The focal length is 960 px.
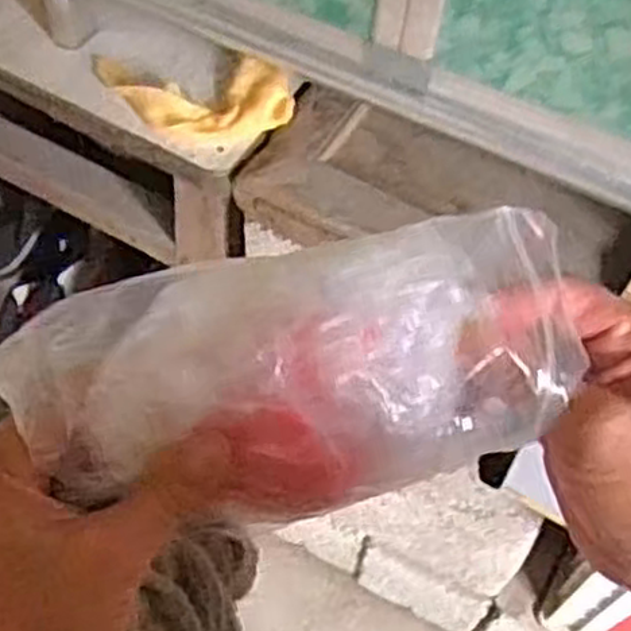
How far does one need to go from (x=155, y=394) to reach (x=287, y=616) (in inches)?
40.31

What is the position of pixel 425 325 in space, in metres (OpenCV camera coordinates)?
(0.034, 0.003, 0.298)

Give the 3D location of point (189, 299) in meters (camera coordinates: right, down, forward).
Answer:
(-0.039, -0.005, 0.298)

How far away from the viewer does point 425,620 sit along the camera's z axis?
1.219 metres

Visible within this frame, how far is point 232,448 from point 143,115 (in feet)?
1.597

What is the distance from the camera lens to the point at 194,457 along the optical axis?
294 millimetres

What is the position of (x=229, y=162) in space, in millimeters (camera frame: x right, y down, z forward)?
(-65, -115, 729)

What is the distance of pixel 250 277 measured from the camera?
299 mm

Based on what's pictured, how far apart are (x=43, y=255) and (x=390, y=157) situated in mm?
549

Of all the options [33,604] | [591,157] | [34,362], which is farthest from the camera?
[591,157]

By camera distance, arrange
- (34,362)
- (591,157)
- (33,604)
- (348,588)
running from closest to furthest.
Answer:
(33,604)
(34,362)
(591,157)
(348,588)

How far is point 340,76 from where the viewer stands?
68.2 centimetres

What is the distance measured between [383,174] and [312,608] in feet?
2.321

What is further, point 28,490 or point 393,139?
point 393,139

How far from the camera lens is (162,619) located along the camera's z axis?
0.308 metres

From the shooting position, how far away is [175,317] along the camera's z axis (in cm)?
29.7

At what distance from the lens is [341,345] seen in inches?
11.42

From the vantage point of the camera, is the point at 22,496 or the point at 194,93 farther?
the point at 194,93

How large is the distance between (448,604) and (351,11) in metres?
0.732

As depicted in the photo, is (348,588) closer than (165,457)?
No

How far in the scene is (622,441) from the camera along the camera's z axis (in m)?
0.300

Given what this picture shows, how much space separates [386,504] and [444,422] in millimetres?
752

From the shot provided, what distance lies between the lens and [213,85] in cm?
76.6
